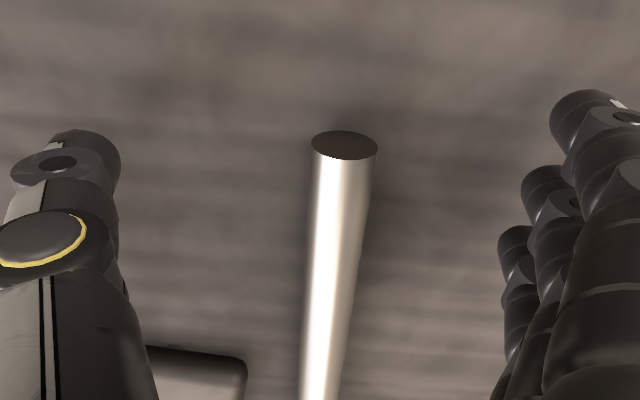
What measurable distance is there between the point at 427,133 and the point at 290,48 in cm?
6.9

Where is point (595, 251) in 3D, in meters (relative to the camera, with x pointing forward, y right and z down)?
(0.070, 0.048, 0.009)

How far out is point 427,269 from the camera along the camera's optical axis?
0.728ft

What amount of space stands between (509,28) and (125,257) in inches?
8.53

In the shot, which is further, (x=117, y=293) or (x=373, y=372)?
(x=373, y=372)

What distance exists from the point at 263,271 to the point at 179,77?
0.112 m

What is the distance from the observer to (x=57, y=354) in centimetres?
7.0

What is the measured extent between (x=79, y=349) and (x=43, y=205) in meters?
0.054

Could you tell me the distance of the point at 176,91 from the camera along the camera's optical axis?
0.552ft

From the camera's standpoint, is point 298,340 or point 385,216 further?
point 298,340

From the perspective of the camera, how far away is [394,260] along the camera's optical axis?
0.718ft

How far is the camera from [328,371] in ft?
0.758

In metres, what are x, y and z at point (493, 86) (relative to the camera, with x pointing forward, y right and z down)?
(0.164, 0.072, -0.047)

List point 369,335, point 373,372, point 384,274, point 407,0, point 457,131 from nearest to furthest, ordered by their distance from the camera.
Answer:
1. point 407,0
2. point 457,131
3. point 384,274
4. point 369,335
5. point 373,372

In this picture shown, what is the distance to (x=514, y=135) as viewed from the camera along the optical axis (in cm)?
17.6

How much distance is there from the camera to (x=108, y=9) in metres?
0.151

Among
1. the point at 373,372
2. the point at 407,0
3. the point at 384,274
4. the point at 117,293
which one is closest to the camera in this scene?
the point at 117,293

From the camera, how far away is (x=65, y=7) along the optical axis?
15.1 cm

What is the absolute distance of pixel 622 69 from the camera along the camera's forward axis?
16.0 centimetres

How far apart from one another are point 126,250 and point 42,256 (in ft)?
0.452

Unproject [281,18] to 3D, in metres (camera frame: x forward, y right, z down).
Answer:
(0.152, -0.015, -0.069)

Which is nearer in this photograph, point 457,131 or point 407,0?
point 407,0

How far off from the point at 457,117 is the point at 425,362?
0.176 metres
